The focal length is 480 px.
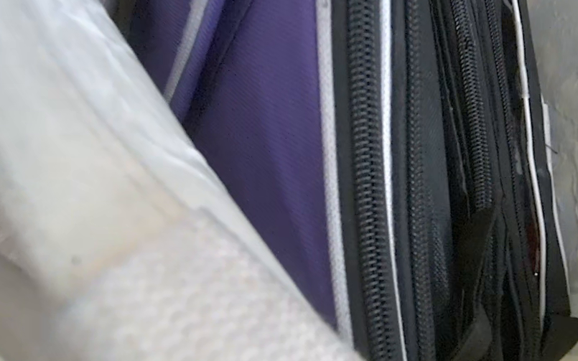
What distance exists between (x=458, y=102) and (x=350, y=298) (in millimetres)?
91

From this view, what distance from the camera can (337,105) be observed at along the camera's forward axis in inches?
5.17

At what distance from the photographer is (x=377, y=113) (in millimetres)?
132

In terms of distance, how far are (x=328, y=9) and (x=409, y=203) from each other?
0.178ft

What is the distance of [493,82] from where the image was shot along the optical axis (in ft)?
0.665

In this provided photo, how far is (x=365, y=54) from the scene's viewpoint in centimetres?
13.3

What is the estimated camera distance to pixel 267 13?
0.142 m

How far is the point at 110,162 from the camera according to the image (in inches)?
2.75

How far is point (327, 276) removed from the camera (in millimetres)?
130

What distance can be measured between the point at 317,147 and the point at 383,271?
0.037 metres

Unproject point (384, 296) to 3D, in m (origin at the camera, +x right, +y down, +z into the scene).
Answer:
(0.027, 0.031, 0.131)

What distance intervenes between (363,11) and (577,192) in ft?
0.590

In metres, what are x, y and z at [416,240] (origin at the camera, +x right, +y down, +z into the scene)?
(0.038, 0.017, 0.138)

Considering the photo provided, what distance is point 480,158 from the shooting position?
0.182 metres

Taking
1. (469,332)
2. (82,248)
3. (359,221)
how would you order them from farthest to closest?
(469,332) > (359,221) > (82,248)

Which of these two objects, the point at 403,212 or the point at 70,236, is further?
the point at 403,212

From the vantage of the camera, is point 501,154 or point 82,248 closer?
point 82,248

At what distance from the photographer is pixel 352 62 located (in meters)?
0.132

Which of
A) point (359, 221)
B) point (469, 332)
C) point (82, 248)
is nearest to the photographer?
point (82, 248)

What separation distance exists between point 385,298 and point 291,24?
0.075 m

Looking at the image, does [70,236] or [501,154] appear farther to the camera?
[501,154]

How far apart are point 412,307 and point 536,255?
0.109 metres

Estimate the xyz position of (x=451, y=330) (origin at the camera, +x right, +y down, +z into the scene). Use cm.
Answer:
(5.6, 4.8, 15.5)
